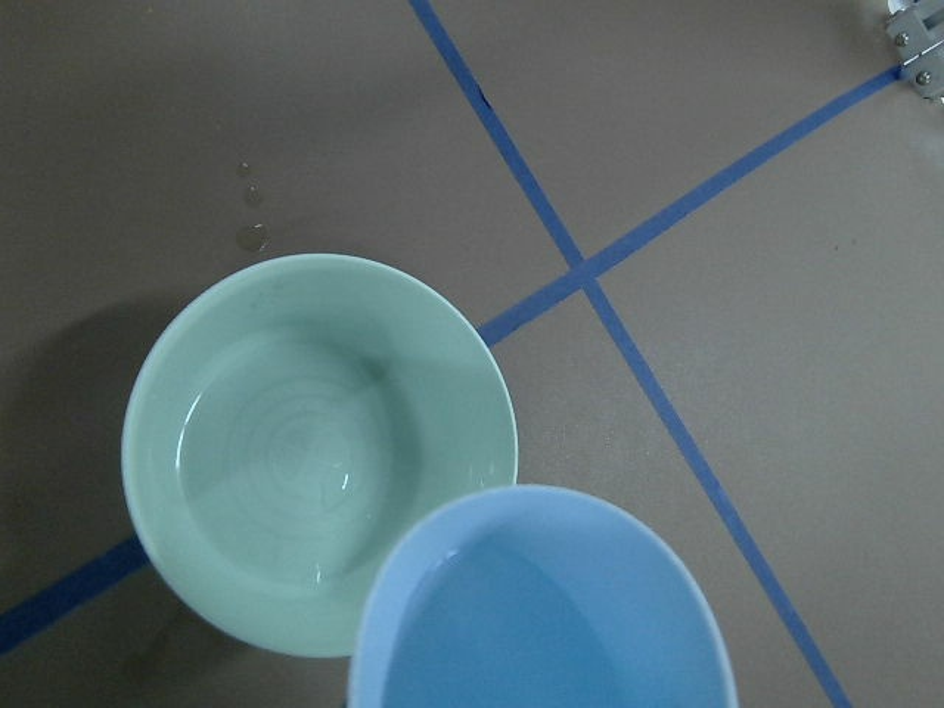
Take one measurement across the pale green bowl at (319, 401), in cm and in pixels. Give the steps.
True span: about 11.8 cm
Edge pixels: (169, 584), (442, 298)
Apparent span = sqrt((442 - 169)^2 + (584 - 298)^2) = 395 px
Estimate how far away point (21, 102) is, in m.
0.23
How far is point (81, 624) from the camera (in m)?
0.20
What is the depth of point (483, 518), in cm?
16.7
